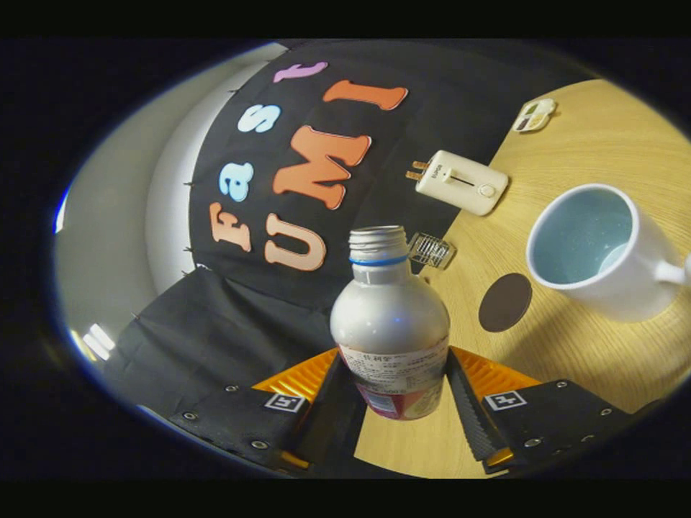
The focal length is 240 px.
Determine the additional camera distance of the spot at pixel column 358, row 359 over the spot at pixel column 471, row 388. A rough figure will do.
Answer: 1 inch
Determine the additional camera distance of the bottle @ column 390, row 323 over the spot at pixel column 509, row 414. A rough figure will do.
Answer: 2 inches
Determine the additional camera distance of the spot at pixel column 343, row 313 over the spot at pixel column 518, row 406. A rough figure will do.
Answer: 2 inches
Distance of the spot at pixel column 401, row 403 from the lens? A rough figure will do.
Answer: 4 inches
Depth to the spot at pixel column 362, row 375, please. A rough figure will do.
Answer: 4 inches
